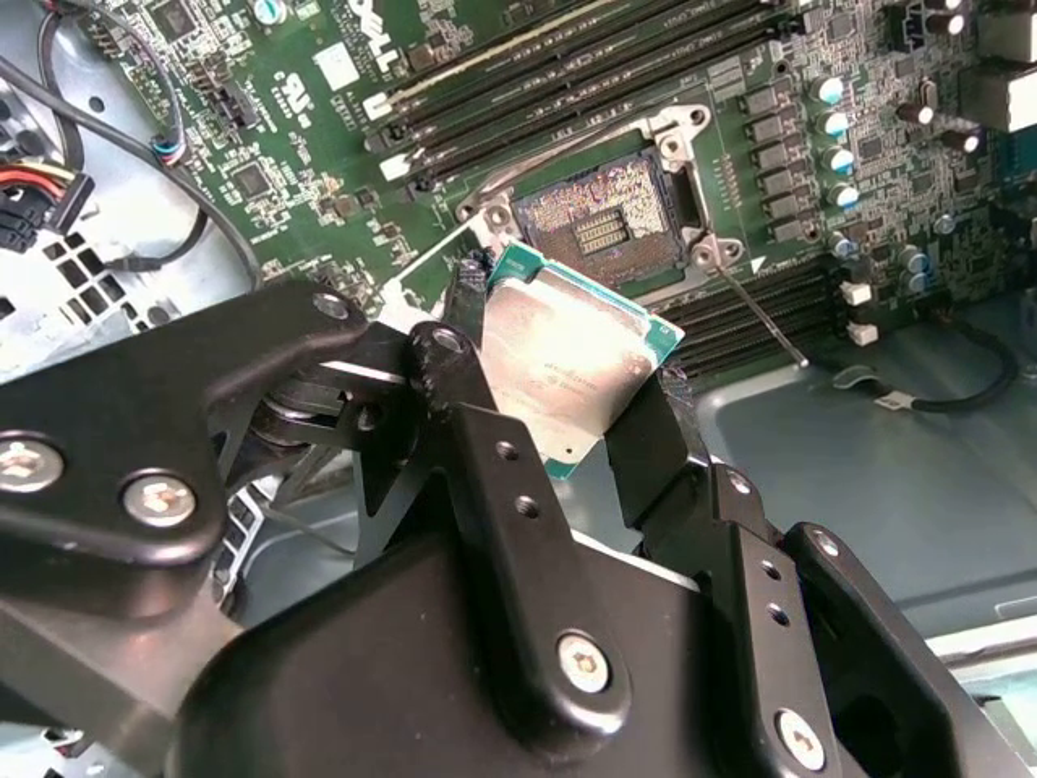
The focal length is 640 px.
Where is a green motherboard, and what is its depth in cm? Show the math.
Location: (621, 136)
Edge pixels: (204, 188), (1003, 188)
Size in pixels = 1003 − 204 = 799 px
True size ≈ 31.6 cm
Depth = focal length × true size ÷ size in pixels = 640 × 31.6 ÷ 799 = 25.3 cm
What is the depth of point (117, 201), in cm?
26.9
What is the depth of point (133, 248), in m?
0.277
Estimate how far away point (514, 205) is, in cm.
25.3
